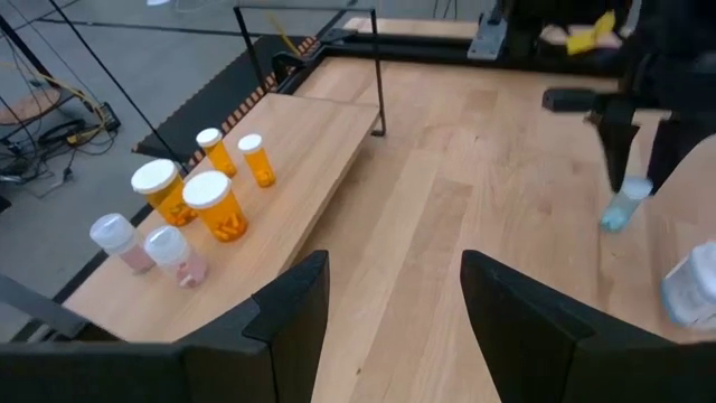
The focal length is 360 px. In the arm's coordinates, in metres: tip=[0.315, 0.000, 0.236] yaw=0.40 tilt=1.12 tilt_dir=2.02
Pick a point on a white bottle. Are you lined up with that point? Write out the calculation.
White bottle: at (689, 281)
Spot straight below the gripper: below the image
Error right in the image ~ 0.245 m
Error up in the image ~ 0.098 m
Image right, in the arm's axes = (cos(yaw), sin(yaw)) = (cos(0.40), sin(0.40)) = (0.921, 0.389)
Image up, in the arm's axes = (-sin(yaw), cos(yaw)) = (-0.389, 0.921)
Move = error right * image right + error up * image up = 0.245 * (0.921, 0.389) + 0.098 * (-0.389, 0.921) = (0.188, 0.186) m
Target = tip + move = (0.315, 0.000) + (0.188, 0.186) = (0.503, 0.186) m
Length of the move = sqrt(0.188**2 + 0.186**2) = 0.264 m
Lined up (within 0.02 m)? 0.264 >= 0.02, so no
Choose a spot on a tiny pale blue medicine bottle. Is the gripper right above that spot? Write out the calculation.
Tiny pale blue medicine bottle: at (638, 186)
Spot straight below the gripper: below the image
Error right in the image ~ 0.238 m
Error up in the image ~ 0.187 m
Image right, in the arm's axes = (cos(yaw), sin(yaw)) = (cos(0.40), sin(0.40)) = (0.921, 0.389)
Image up, in the arm's axes = (-sin(yaw), cos(yaw)) = (-0.389, 0.921)
Move = error right * image right + error up * image up = 0.238 * (0.921, 0.389) + 0.187 * (-0.389, 0.921) = (0.146, 0.265) m
Target = tip + move = (0.315, 0.000) + (0.146, 0.265) = (0.461, 0.265) m
Length of the move = sqrt(0.146**2 + 0.265**2) = 0.303 m
Lined up (within 0.02 m)? 0.303 >= 0.02, so no
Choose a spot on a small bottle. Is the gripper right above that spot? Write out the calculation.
Small bottle: at (115, 235)
Spot straight below the gripper: below the image
Error right in the image ~ -0.258 m
Error up in the image ~ 0.150 m
Image right, in the arm's axes = (cos(yaw), sin(yaw)) = (cos(0.40), sin(0.40)) = (0.921, 0.389)
Image up, in the arm's axes = (-sin(yaw), cos(yaw)) = (-0.389, 0.921)
Move = error right * image right + error up * image up = -0.258 * (0.921, 0.389) + 0.150 * (-0.389, 0.921) = (-0.296, 0.038) m
Target = tip + move = (0.315, 0.000) + (-0.296, 0.038) = (0.019, 0.038) m
Length of the move = sqrt((-0.296)**2 + 0.038**2) = 0.298 m
Lined up (within 0.02 m)? 0.298 >= 0.02, so no
